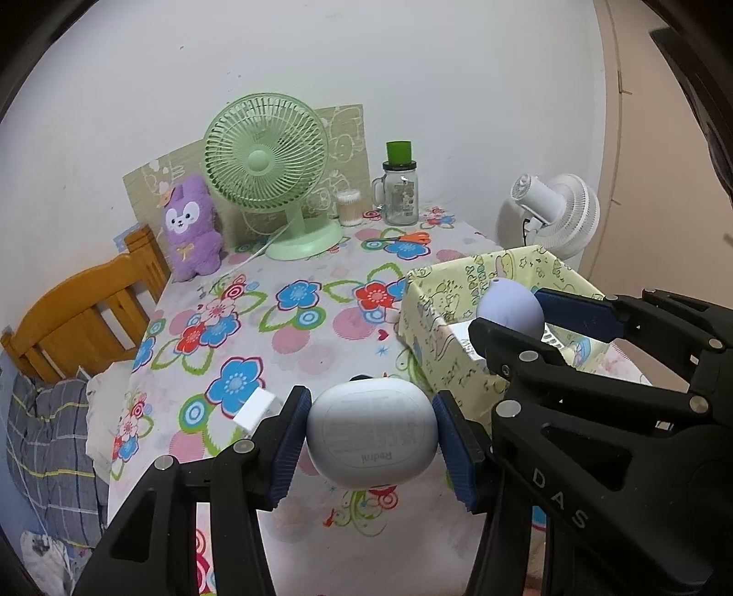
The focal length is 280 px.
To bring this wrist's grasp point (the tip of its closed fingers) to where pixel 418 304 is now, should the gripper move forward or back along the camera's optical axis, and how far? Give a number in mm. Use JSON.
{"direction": "forward", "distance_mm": 119}

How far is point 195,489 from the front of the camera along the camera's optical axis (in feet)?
0.20

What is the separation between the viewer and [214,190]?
40.0cm

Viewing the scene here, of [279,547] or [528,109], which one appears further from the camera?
[528,109]

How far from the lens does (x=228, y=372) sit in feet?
1.07

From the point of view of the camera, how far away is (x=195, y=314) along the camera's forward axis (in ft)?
1.41

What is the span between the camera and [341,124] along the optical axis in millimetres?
533

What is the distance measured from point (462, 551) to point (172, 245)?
2.264ft

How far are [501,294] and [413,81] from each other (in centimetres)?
67.8

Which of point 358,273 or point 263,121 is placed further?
point 358,273

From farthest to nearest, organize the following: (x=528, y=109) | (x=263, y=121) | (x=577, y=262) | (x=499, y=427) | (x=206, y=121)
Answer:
1. (x=577, y=262)
2. (x=528, y=109)
3. (x=206, y=121)
4. (x=263, y=121)
5. (x=499, y=427)

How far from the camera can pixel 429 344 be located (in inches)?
9.62

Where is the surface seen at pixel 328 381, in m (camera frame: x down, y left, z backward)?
(0.068, 0.046, -0.307)

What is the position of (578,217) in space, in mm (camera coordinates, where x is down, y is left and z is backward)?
(-280, -569, -575)

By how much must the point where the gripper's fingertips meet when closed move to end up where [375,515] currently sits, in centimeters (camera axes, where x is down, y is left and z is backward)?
(12.8, -0.5, -6.5)

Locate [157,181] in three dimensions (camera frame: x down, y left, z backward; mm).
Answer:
(-321, 490, -452)

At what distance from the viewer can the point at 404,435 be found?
0.320ft

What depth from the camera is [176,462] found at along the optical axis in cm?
6.3

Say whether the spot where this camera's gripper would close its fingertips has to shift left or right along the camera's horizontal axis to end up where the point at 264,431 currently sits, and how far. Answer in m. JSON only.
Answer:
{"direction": "left", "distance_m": 0.035}

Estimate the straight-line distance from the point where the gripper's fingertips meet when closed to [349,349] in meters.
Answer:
0.21

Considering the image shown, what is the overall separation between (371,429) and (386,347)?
23.9 cm

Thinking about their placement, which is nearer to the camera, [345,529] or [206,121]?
[345,529]

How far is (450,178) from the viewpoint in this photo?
2.298 feet

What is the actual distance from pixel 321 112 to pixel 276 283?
1.334ft

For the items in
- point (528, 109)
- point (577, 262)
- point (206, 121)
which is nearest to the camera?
point (206, 121)

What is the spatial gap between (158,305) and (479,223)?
923mm

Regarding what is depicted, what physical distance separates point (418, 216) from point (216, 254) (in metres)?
0.45
